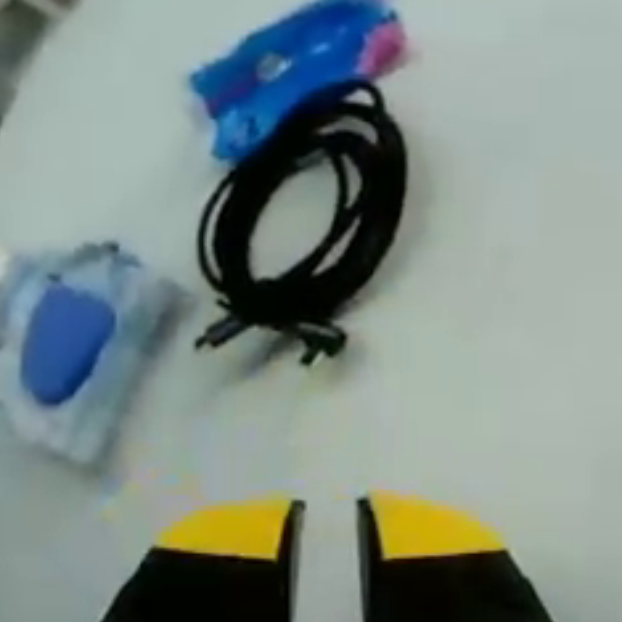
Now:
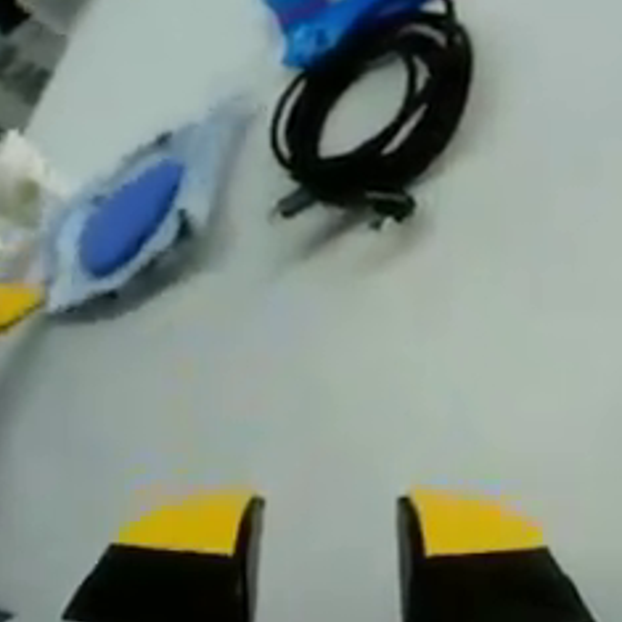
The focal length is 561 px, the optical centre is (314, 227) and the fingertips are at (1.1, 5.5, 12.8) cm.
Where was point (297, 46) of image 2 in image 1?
[228, 133]
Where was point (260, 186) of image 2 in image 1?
[189, 308]
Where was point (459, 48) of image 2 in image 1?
[391, 147]
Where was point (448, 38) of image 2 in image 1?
[379, 134]
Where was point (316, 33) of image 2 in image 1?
[247, 119]
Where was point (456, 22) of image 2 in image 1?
[387, 117]
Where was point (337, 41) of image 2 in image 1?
[267, 134]
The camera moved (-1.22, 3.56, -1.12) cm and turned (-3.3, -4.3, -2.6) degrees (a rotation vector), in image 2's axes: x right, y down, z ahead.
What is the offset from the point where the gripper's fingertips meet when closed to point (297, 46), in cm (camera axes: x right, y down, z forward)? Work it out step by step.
Match in image 1: (228, 133)
Lens distortion: too large to triangulate
Depth by eye ~ 31.7 cm
Right of the camera ~ -1.0 cm
Down from the camera ~ -10.7 cm
From the fingertips = (right, down, depth) - fingertips = (-1.0, -10.7, 31.7) - (1.1, 5.5, 12.8) = (-2.1, -16.2, 18.9) cm
Between the fingers? no
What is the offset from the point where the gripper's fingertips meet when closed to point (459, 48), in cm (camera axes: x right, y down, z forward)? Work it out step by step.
Match in image 1: (391, 147)
Lens distortion: too large to triangulate
Depth by eye ~ 21.9 cm
Right of the camera ~ 6.0 cm
Down from the camera ~ -7.4 cm
From the fingertips = (right, down, depth) - fingertips = (6.0, -7.4, 21.9) - (1.1, 5.5, 12.8) = (4.9, -12.9, 9.1) cm
Between the fingers? no
